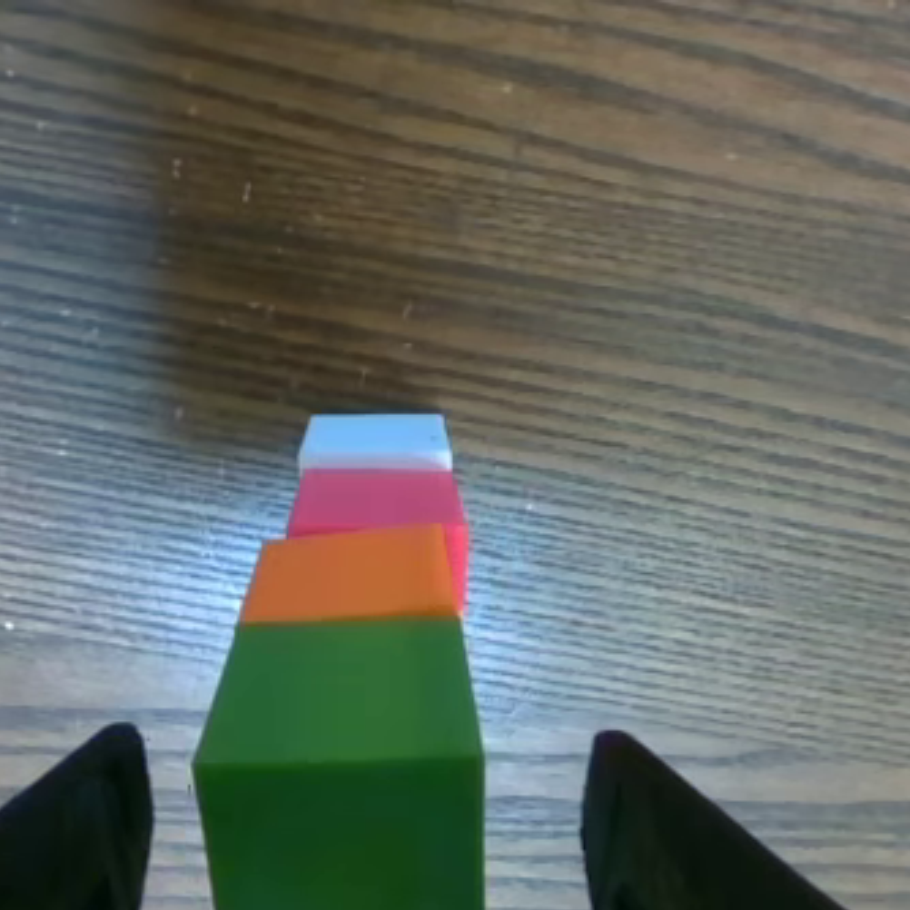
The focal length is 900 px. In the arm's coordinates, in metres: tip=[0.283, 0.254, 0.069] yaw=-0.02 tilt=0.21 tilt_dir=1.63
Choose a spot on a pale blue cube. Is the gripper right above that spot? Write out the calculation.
Pale blue cube: at (377, 440)
Spot straight below the gripper: (363, 773)
Error right in the image ≈ 0.000 m
Error up in the image ≈ 0.023 m
Image right, in the arm's axes = (cos(yaw), sin(yaw)) = (cos(-0.02), sin(-0.02)) = (1.000, -0.020)
Image up, in the arm's axes = (-sin(yaw), cos(yaw)) = (0.020, 1.000)
Move = error right × image right + error up × image up = 0.000 × (1.000, -0.020) + 0.023 × (0.020, 1.000) = (0.000, 0.023) m
New position = tip + move = (0.283, 0.254) + (0.000, 0.023) = (0.283, 0.277) m
Length of the move = √(0.000² + 0.023²) = 0.023 m
Lined up (within 0.02 m)? 0.023 ≥ 0.02, so no
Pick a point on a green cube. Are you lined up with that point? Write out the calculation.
Green cube: at (344, 777)
Spot straight below the gripper: (363, 773)
Error right in the image ≈ -0.001 m
Error up in the image ≈ 0.011 m
Image right, in the arm's axes = (cos(yaw), sin(yaw)) = (cos(-0.02), sin(-0.02)) = (1.000, -0.020)
Image up, in the arm's axes = (-sin(yaw), cos(yaw)) = (0.020, 1.000)
Move = error right × image right + error up × image up = -0.001 × (1.000, -0.020) + 0.011 × (0.020, 1.000) = (-0.001, 0.011) m
New position = tip + move = (0.283, 0.254) + (-0.001, 0.011) = (0.282, 0.265) m
Length of the move = √((-0.001)² + 0.011²) = 0.011 m
Lined up (within 0.02 m)? 0.011 < 0.02, so yes
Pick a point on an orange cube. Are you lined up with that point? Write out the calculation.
Orange cube: at (352, 576)
Spot straight below the gripper: (363, 773)
Error right in the image ≈ -0.002 m
Error up in the image ≈ 0.017 m
Image right, in the arm's axes = (cos(yaw), sin(yaw)) = (cos(-0.02), sin(-0.02)) = (1.000, -0.020)
Image up, in the arm's axes = (-sin(yaw), cos(yaw)) = (0.020, 1.000)
Move = error right × image right + error up × image up = -0.002 × (1.000, -0.020) + 0.017 × (0.020, 1.000) = (-0.002, 0.017) m
New position = tip + move = (0.283, 0.254) + (-0.002, 0.017) = (0.281, 0.271) m
Length of the move = √((-0.002)² + 0.017²) = 0.017 m
Lined up (within 0.02 m)? 0.017 < 0.02, so yes
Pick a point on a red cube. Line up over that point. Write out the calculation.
Red cube: at (377, 502)
Spot straight below the gripper: (363, 773)
Error right in the image ≈ 0.001 m
Error up in the image ≈ 0.020 m
Image right, in the arm's axes = (cos(yaw), sin(yaw)) = (cos(-0.02), sin(-0.02)) = (1.000, -0.020)
Image up, in the arm's axes = (-sin(yaw), cos(yaw)) = (0.020, 1.000)
Move = error right × image right + error up × image up = 0.001 × (1.000, -0.020) + 0.020 × (0.020, 1.000) = (0.001, 0.020) m
New position = tip + move = (0.283, 0.254) + (0.001, 0.020) = (0.284, 0.274) m
Length of the move = √(0.001² + 0.020²) = 0.02002 m
Already lined up (within 0.02 m)? 0.02002 ≥ 0.02, so no
